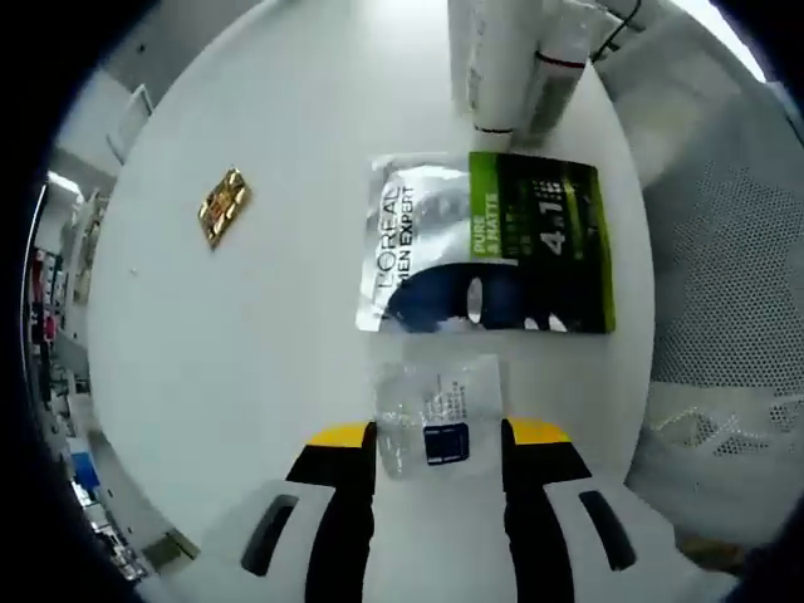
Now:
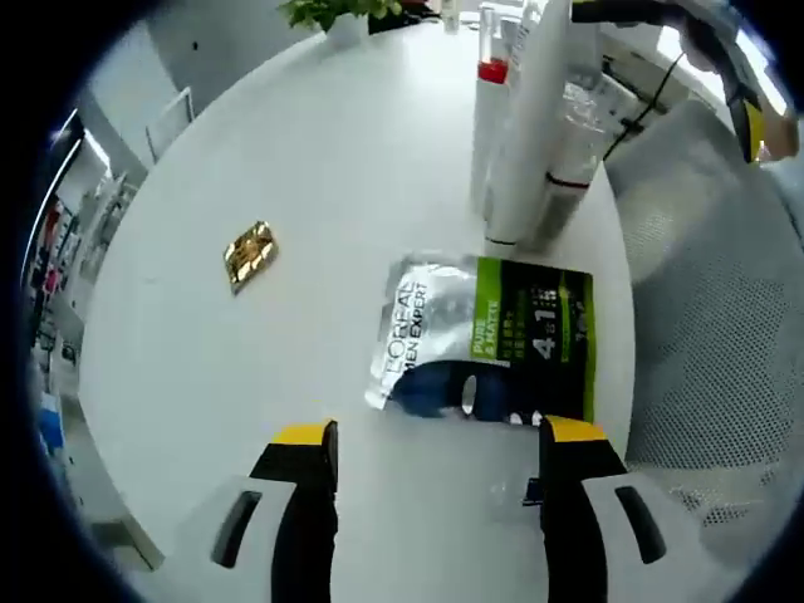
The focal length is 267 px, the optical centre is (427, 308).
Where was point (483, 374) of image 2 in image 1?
[488, 277]
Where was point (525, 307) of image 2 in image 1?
[528, 199]
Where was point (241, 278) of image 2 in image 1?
[217, 231]
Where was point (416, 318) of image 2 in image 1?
[405, 224]
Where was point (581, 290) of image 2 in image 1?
[586, 182]
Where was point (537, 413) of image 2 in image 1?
[553, 317]
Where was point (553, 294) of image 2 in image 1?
[557, 186]
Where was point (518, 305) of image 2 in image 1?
[519, 198]
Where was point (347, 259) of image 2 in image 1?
[323, 178]
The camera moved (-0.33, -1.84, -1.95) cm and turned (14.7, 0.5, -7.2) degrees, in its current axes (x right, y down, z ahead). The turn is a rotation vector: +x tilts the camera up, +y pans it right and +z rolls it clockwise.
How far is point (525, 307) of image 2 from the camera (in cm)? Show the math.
Match in image 1: (528, 199)
Lens distortion: too large to triangulate
Estimated depth ≈ 17.7 cm
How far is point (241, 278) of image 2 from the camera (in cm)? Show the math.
Match in image 1: (217, 231)
Lens distortion: too large to triangulate
Estimated depth ≈ 20.5 cm
